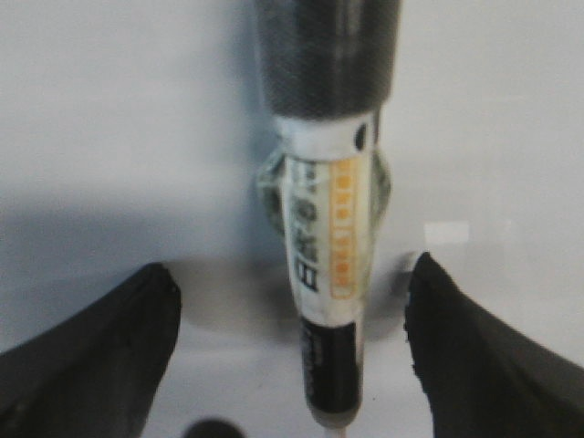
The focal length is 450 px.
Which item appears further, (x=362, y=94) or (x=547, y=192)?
(x=547, y=192)

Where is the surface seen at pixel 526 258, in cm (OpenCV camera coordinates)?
(6.4, 1.6, 12.4)

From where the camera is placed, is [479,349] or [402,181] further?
[402,181]

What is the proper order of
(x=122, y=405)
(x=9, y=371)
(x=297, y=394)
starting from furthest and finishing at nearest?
(x=297, y=394), (x=122, y=405), (x=9, y=371)

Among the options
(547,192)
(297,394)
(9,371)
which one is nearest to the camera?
(9,371)

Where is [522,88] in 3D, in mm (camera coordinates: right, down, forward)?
(49, -23, 96)

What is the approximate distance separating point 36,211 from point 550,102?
0.12 m

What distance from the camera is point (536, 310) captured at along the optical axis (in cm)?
13.5

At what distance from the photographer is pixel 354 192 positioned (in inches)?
3.17

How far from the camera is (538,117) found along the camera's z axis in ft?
0.33

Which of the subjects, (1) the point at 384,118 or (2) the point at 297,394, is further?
(2) the point at 297,394

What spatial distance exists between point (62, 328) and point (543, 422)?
8.1 cm

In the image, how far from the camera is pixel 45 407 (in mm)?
65

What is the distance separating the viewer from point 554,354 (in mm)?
77

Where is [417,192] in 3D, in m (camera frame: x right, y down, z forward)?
(0.031, -0.002, 0.110)

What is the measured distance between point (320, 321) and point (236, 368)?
0.06 meters

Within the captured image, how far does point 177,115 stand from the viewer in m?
0.10

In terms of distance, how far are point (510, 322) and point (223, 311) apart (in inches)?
3.43

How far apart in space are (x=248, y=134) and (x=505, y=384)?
0.07 metres

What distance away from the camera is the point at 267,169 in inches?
3.91

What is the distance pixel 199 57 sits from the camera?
0.295 feet

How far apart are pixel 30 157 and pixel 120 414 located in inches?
2.27

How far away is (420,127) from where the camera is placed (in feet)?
0.33
